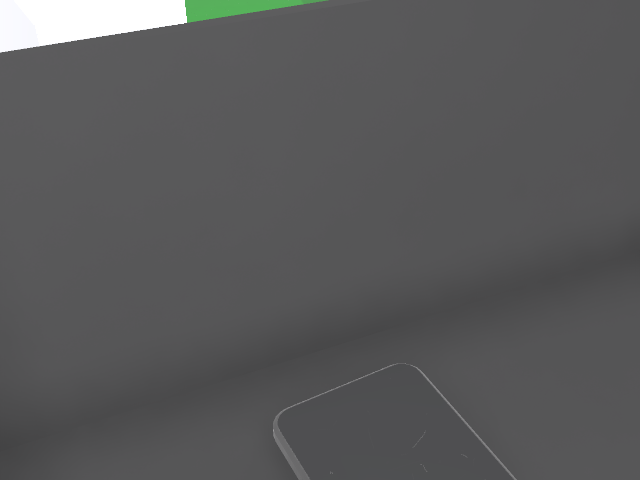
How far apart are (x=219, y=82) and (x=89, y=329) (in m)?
0.113

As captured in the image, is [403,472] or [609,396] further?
[609,396]

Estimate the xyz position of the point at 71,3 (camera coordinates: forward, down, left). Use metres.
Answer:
(1.386, -0.427, 0.448)

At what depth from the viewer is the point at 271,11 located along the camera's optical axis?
0.267 metres

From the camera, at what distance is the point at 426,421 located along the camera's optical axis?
32.3 centimetres

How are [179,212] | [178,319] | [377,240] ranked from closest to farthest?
[179,212]
[178,319]
[377,240]

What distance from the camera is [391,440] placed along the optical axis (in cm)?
31.5

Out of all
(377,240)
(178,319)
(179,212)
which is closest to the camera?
(179,212)

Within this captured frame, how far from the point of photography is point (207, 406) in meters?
0.341

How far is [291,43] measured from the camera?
10.71 inches

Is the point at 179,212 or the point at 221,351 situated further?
the point at 221,351

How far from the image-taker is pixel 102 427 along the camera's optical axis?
0.332 metres

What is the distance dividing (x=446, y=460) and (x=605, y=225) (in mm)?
169

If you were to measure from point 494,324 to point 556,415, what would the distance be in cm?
6.0

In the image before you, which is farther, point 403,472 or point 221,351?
point 221,351

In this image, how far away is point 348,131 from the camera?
303 mm

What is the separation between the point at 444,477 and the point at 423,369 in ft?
0.217

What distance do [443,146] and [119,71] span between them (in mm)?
141

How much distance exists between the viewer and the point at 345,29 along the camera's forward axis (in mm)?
278

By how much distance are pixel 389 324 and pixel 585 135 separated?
12.9 cm

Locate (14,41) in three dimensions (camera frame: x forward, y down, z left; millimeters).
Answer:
(1623, -419, 645)

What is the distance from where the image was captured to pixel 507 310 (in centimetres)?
39.1

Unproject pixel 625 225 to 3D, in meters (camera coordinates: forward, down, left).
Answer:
(0.412, -0.008, -0.164)
